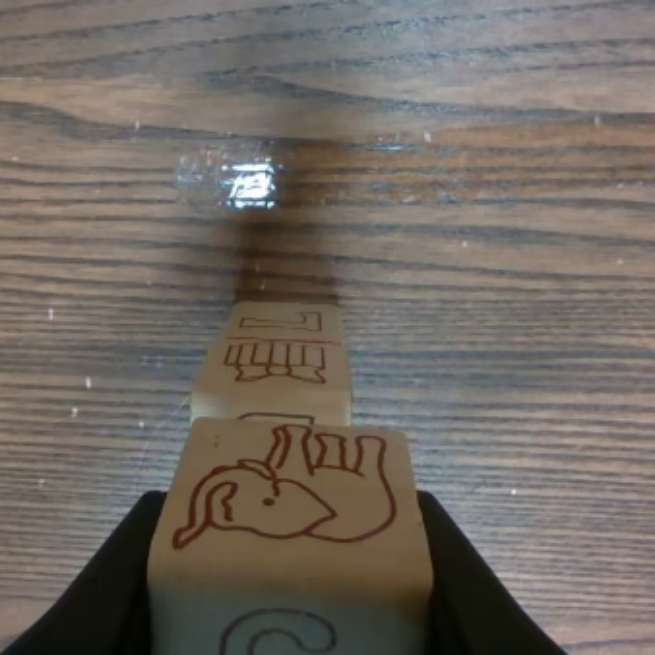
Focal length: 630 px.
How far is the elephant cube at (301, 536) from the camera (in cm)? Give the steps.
Physical span ≈ 3.2 cm
Endpoints: (155, 536), (425, 536)
Apparent span = 425 - 155 = 270 px
Distance from the camera = focal length × physical span / apparent span = 630 × 3.2 / 270 = 7.5 cm
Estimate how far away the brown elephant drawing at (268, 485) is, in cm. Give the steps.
Physical span ≈ 2.5 cm
Endpoints: (194, 489), (385, 480)
Apparent span = √((385 - 194)² + (489 - 480)²) = 191 px
Distance from the camera = focal length × physical span / apparent span = 630 × 2.5 / 191 = 8.2 cm
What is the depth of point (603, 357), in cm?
17.3
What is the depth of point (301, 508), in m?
0.079
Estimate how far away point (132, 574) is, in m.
0.070
